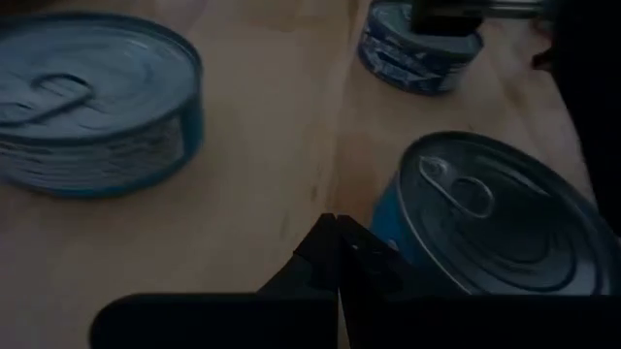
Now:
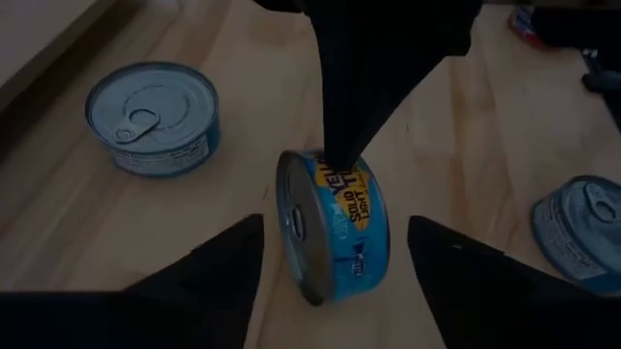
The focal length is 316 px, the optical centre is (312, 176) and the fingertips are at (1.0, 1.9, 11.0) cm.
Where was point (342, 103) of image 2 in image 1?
out of view
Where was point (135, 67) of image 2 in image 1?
[61, 20]
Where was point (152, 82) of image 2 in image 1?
[89, 41]
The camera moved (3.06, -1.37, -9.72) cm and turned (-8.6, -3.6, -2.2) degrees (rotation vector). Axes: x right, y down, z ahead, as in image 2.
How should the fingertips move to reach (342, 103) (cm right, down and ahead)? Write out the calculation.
Same point in image 1: out of view, so can't triangulate
Depth by eye ≈ 13.3 cm
Right of the camera = (x - centre x) * depth / focal length = (342 - 312) * 13.3 / 316 = 1.3 cm
Down from the camera = (y - centre y) * depth / focal length = (103 - 176) * 13.3 / 316 = -3.1 cm
From the fingertips = (right, down, depth) - fingertips = (1.3, -3.1, 13.3) - (1.0, 1.9, 11.0) = (0.3, -5.0, 2.3) cm
If I closed now, would that point be between the fingertips? no
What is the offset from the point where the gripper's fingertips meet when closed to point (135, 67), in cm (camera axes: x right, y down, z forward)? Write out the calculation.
Same point in image 1: (61, 20)
Lens distortion: small
Corrected for the turn = (61, 20) rotated by (8.6, 3.6, 2.2) degrees = (78, -45)
Disparity in y = -45 - 67 = -112 px
Pixels from centre = -45 - 176 = -221 px
Depth = (focal length * move down - pixels from centre * move ahead) / disparity = (316 * (-1.37) - (-221) * (-9.72)) / (-112) = (-432.92 - 2148.12) / (-112) = -2581.04 / (-112) = 23.0 cm
Right of the camera ≈ -13.1 cm
Down from the camera ≈ -8.1 cm
From the fingertips = (right, down, depth) - fingertips = (-13.1, -8.1, 23.0) - (1.0, 1.9, 11.0) = (-14.1, -10.0, 12.0) cm
If I closed now, would that point be between the fingertips? no
